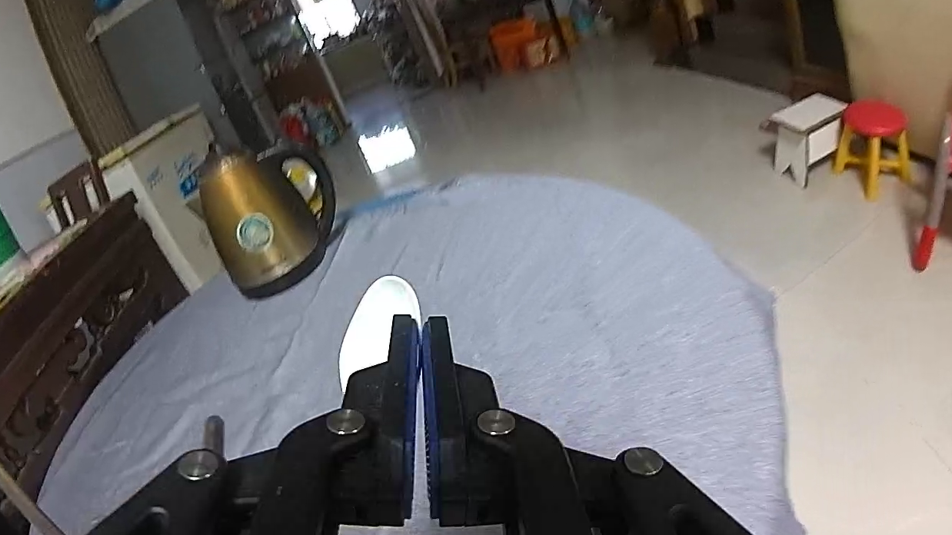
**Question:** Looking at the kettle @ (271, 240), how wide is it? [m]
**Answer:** 0.204 m

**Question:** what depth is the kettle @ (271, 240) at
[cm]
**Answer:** 64.0 cm

